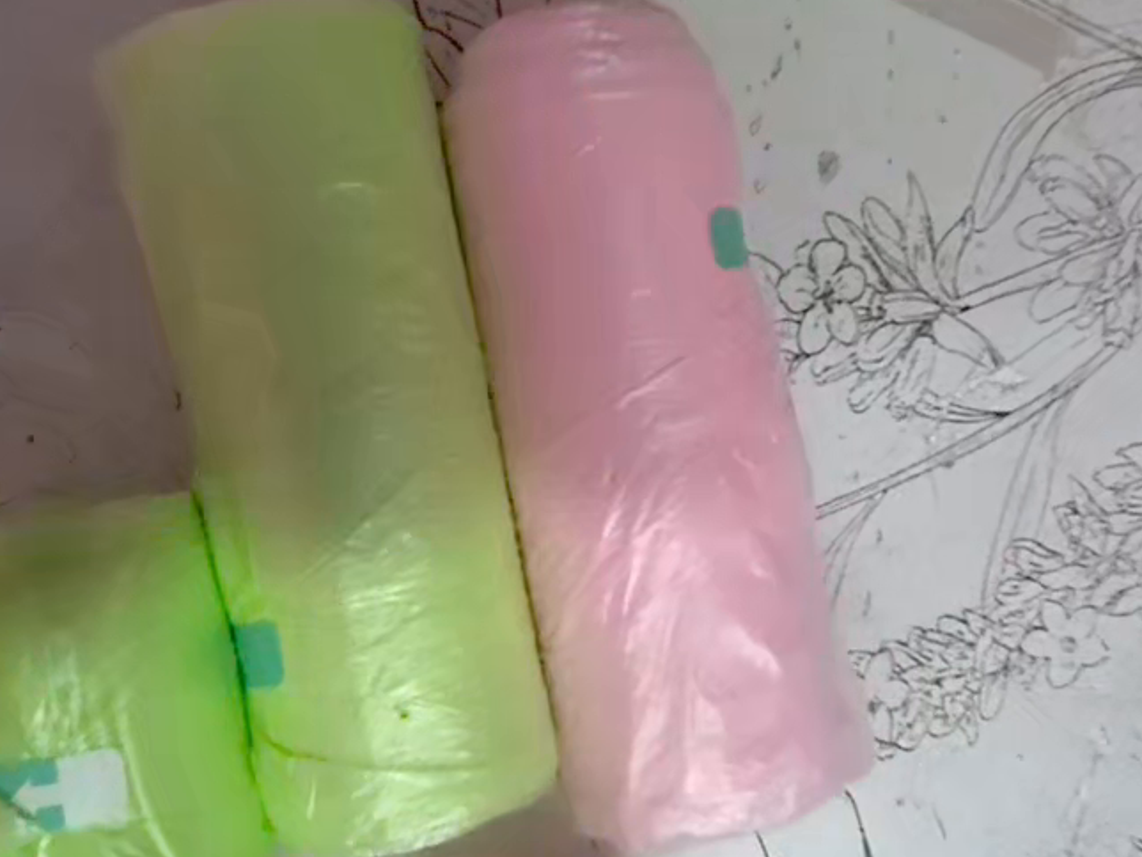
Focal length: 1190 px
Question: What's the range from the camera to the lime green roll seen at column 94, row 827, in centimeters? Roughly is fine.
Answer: 18 centimeters

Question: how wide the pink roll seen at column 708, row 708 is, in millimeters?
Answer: 51 millimeters

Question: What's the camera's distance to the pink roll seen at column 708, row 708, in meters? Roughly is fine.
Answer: 0.21 meters

